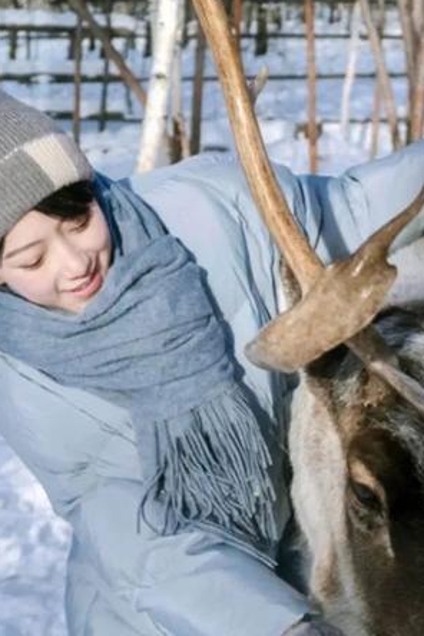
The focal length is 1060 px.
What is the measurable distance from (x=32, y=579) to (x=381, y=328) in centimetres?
218

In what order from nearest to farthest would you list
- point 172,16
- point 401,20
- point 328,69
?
point 172,16 < point 401,20 < point 328,69

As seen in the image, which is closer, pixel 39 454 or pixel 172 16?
pixel 39 454

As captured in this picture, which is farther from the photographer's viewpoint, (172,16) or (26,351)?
(172,16)

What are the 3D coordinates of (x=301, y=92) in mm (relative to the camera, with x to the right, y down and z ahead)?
(1335, -3366, 15557)

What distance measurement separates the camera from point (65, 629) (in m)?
3.51

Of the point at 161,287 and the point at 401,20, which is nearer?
the point at 161,287

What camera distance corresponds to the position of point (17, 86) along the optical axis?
14.8m

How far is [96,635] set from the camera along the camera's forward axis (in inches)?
82.8

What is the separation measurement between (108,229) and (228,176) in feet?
1.34

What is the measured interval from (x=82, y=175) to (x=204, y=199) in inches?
14.2

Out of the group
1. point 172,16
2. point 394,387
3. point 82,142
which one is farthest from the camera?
point 82,142

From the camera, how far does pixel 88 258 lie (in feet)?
6.33

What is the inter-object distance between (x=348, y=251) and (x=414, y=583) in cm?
83

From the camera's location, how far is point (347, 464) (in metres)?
1.91

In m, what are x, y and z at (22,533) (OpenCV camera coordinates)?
(-0.69, 0.78, 4.08)

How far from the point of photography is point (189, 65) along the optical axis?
1623 cm

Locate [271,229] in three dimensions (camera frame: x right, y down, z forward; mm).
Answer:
(112, -165, 1985)

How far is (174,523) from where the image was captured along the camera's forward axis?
6.39ft

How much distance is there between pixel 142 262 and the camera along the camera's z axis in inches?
76.2

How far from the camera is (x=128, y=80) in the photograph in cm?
561

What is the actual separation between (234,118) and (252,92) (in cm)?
9

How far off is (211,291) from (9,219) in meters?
0.50
